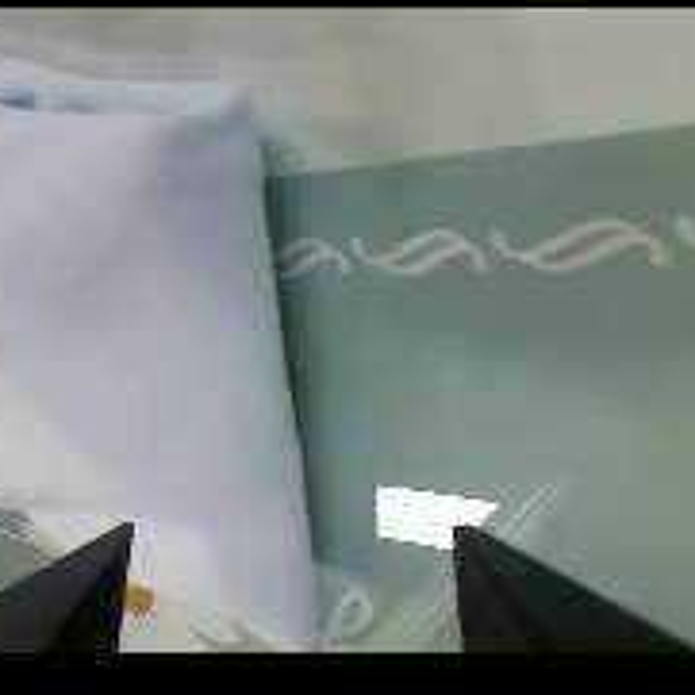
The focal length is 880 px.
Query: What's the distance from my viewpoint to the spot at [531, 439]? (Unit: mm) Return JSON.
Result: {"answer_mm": 187}
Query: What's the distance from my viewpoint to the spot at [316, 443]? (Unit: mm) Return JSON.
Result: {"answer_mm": 230}
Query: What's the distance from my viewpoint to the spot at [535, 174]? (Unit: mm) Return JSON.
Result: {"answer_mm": 167}
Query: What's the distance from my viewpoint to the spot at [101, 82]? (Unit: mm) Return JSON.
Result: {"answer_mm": 227}
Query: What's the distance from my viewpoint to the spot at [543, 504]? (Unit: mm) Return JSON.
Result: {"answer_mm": 191}
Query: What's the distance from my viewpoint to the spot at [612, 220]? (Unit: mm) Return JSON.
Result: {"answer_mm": 162}
